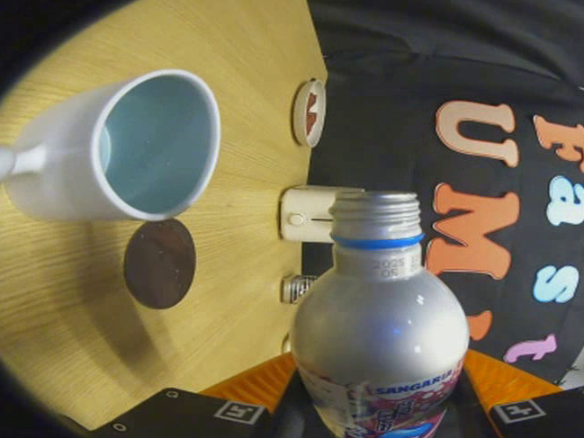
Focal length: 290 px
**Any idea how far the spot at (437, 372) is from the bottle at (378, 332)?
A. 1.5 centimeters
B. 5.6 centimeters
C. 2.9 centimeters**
C

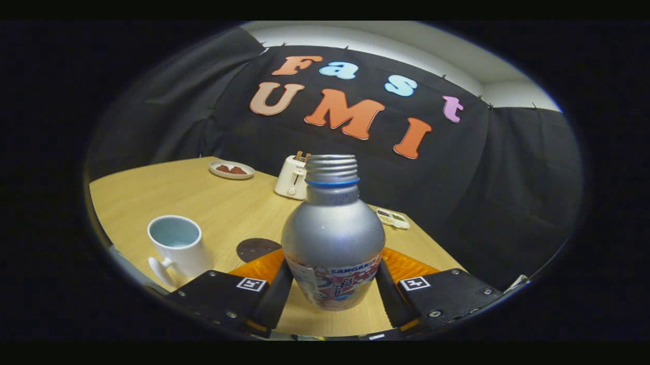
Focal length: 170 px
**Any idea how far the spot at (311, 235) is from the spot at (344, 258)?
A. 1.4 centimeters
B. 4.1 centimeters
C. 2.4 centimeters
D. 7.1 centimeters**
C

